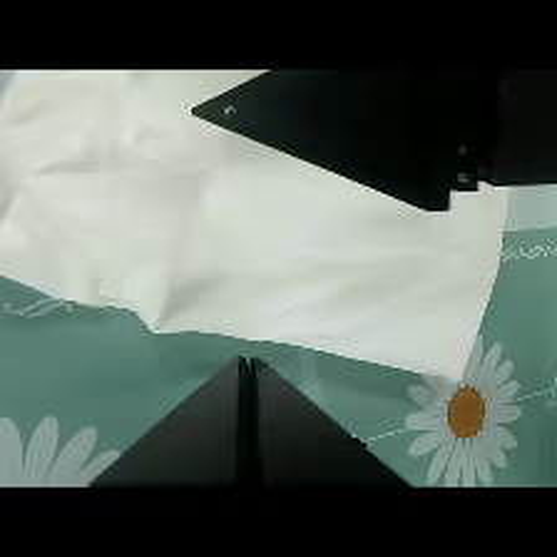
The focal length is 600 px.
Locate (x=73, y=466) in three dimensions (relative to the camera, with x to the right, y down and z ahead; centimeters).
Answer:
(-9.6, 9.2, 30.9)

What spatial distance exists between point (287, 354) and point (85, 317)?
0.412 feet

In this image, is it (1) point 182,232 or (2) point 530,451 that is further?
(2) point 530,451

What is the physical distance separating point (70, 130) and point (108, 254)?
6.8 cm

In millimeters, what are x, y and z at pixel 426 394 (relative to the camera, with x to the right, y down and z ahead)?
(119, 76, 426)

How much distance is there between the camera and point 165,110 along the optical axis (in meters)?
0.335

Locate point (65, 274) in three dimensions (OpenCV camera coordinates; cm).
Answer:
(-10.1, -0.7, 31.2)

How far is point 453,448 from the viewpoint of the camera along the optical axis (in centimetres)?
43.7

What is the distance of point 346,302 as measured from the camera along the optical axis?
1.237ft

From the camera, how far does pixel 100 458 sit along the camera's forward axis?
1.036ft

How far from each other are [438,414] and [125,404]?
23.1 centimetres

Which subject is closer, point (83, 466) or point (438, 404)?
point (83, 466)

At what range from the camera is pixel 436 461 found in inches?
16.89

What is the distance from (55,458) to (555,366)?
0.396 m

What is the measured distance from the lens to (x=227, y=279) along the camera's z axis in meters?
0.351

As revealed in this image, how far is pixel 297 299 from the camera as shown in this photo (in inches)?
14.42

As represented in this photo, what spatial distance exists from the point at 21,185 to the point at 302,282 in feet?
0.549

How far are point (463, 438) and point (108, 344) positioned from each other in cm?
27.5

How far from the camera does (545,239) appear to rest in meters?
0.491

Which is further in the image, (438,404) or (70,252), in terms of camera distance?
(438,404)

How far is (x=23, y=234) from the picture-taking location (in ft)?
0.993
